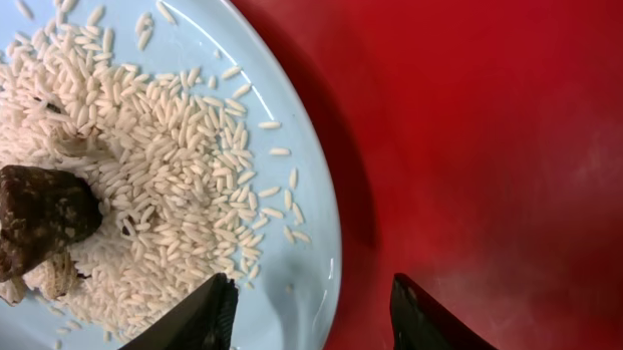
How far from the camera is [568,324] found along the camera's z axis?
4.17 inches

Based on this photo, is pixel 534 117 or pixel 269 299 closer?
pixel 534 117

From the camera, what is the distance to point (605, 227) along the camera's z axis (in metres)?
0.095

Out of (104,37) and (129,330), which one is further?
(129,330)

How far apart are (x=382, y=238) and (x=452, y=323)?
0.044 metres

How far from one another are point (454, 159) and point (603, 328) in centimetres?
7.6

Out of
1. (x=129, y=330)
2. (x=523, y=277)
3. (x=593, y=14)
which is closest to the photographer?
(x=593, y=14)

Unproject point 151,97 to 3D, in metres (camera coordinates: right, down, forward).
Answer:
(-0.047, -0.023, 0.095)

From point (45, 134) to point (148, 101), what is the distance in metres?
0.035

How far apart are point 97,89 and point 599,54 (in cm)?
13.8

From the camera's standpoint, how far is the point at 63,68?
0.097m

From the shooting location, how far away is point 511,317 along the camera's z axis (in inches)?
4.28

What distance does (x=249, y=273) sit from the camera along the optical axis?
112 millimetres

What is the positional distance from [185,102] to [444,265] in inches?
3.79

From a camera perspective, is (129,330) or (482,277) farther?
(129,330)

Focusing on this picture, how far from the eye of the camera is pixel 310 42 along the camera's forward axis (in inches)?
3.61

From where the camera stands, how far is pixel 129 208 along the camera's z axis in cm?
9.9

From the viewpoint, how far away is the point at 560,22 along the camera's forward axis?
0.265 ft

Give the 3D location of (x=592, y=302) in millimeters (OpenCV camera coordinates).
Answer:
(89, 40, 102)

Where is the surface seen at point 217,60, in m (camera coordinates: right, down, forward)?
(-0.027, -0.032, 0.092)

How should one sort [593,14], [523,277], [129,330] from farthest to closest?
[129,330] → [523,277] → [593,14]

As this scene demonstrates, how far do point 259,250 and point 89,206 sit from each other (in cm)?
5.3

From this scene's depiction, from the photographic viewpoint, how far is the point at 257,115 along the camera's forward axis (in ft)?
0.311
